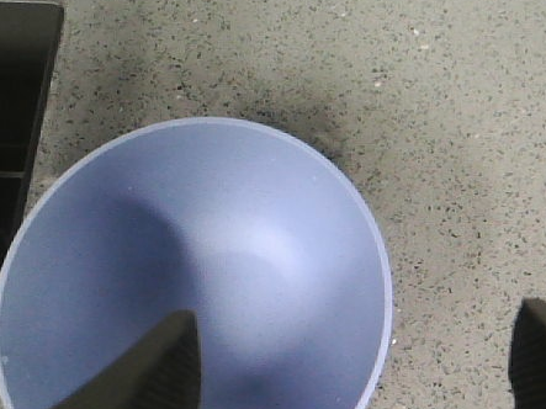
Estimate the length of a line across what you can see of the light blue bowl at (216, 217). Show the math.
True size ~ 14.4 cm
Edge pixels: (22, 226), (378, 373)
Size in pixels = sqrt((378 - 22)**2 + (373 - 226)**2) = 385 px
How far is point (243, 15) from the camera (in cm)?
34.8
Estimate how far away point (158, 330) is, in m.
0.10
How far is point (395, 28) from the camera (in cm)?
34.8
